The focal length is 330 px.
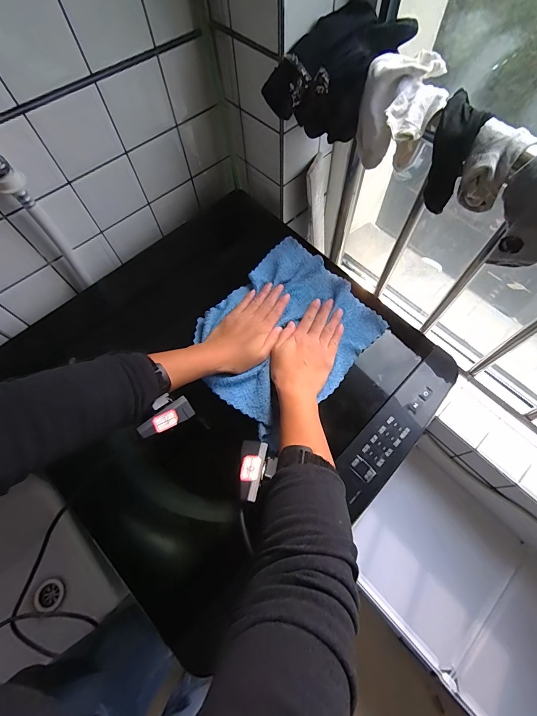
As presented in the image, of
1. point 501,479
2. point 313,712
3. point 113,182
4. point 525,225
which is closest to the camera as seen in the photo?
point 313,712

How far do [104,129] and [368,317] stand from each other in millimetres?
521

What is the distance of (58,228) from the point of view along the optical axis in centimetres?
53.1

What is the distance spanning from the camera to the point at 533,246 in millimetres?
390

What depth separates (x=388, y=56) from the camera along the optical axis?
1.327 feet

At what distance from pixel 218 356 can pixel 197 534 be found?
248 mm

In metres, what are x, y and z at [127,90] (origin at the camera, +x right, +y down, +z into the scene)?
(-0.204, -0.390, 0.476)

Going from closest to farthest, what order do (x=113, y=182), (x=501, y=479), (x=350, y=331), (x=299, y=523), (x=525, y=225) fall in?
(x=299, y=523) < (x=525, y=225) < (x=350, y=331) < (x=113, y=182) < (x=501, y=479)

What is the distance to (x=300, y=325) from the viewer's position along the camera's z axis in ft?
1.71

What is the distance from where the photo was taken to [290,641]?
0.691 ft

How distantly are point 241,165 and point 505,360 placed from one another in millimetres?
783

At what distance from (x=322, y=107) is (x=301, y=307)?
0.28 meters

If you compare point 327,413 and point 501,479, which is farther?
point 501,479

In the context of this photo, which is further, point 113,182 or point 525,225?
point 113,182

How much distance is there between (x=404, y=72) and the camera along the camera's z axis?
1.296 feet

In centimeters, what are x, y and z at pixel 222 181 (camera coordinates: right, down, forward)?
(-9.2, -35.8, 66.1)

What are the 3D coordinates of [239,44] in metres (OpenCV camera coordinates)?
(-0.042, -0.460, 0.471)

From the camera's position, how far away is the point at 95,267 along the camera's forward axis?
61.2 centimetres

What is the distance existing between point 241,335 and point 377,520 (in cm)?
63.6

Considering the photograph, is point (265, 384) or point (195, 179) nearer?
point (265, 384)

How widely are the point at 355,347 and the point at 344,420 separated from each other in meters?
0.12

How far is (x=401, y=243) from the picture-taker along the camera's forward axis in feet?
1.96

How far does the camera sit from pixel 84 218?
0.55m
